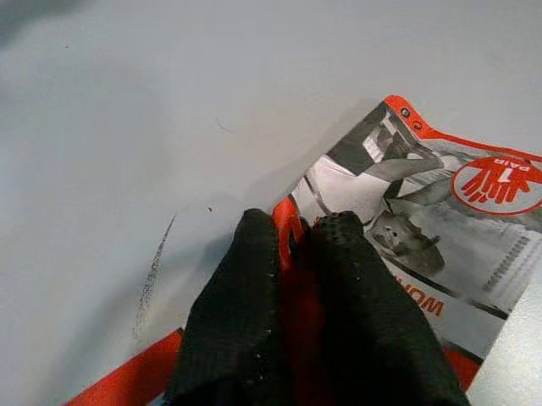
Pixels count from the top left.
depth of the spot at column 537, row 240 (centimeters): 9.5
the spot at column 370, row 296 distance from viewpoint (centimeters): 6.5
the spot at column 432, row 242 distance from viewpoint (centimeters): 10.3
nearest pick (the spot at column 378, row 214, the spot at column 366, row 243): spot at column 366, row 243
distance from camera to the spot at column 367, row 321 (centimeters): 6.1
dist the spot at column 367, row 321 to the spot at column 432, row 242 (centimeters): 5.3
depth of the spot at column 396, row 266 (centimeters): 10.3
